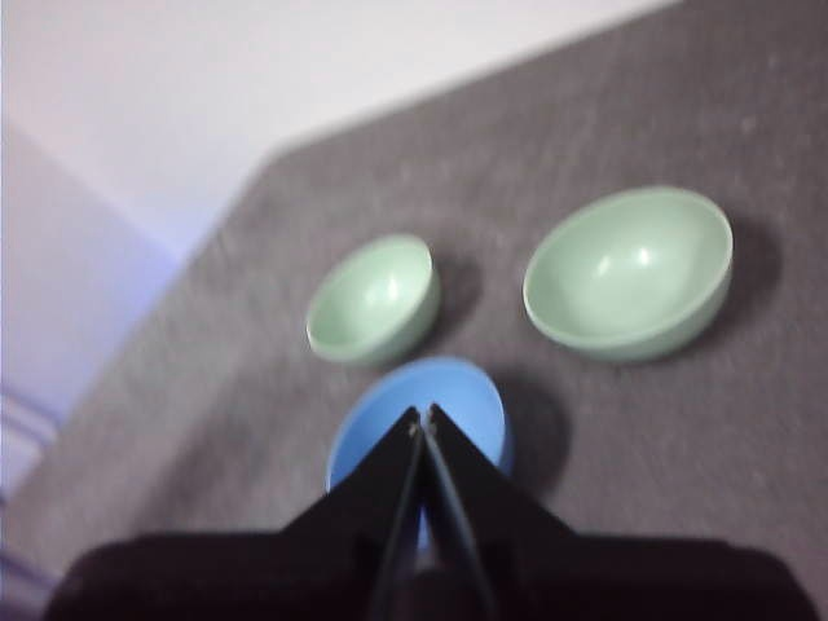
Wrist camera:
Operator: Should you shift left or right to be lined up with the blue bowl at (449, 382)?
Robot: right
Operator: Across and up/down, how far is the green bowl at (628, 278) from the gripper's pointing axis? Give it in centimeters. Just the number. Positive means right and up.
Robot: (15.6, -6.8)
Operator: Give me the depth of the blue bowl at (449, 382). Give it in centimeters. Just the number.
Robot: 42.5
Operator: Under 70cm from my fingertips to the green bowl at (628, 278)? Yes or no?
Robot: Yes.
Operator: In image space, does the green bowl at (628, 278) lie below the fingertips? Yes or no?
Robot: No.
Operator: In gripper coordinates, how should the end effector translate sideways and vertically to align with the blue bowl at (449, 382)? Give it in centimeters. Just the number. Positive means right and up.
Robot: (1.9, -13.1)
